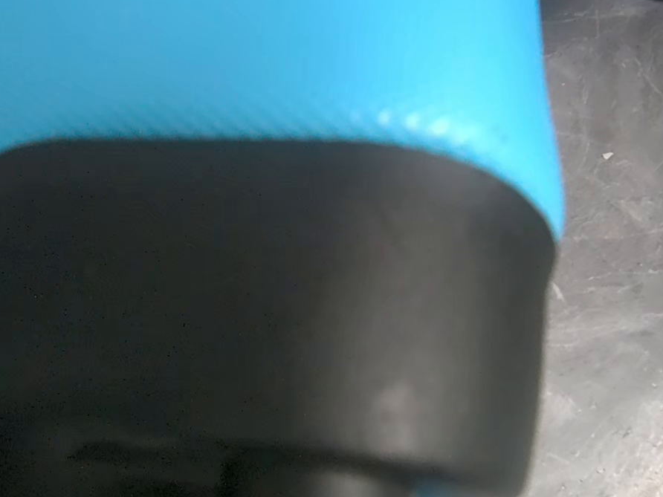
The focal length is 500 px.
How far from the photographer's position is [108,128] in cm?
5.4

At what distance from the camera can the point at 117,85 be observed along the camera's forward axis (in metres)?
0.06

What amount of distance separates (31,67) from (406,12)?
0.04 m

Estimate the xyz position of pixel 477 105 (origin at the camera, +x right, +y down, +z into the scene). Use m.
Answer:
(0.015, -0.013, 0.055)

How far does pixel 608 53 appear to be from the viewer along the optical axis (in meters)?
0.36

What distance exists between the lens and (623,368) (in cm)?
28.8

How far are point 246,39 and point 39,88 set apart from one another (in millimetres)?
25

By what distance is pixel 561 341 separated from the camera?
0.963 ft

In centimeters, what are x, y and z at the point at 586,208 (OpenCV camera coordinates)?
(15.2, -2.1, 32.1)

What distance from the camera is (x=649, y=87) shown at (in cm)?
34.8

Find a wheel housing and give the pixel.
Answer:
(199, 339)

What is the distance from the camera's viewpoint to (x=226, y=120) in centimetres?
5.3

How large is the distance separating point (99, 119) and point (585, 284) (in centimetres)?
30.5

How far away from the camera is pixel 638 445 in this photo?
274 millimetres

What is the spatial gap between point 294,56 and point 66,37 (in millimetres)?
28
